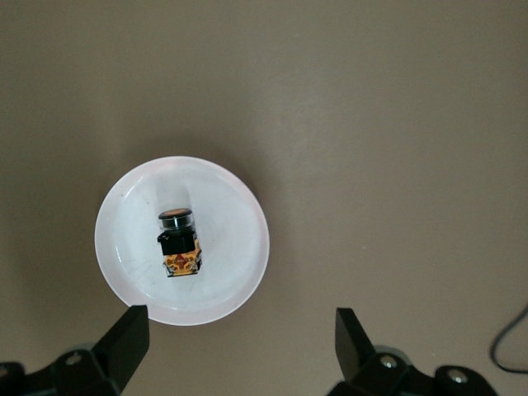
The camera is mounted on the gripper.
Q1. Determine the physical width of the plate. Report lengths in centimeters.
A1. 18.6 centimetres

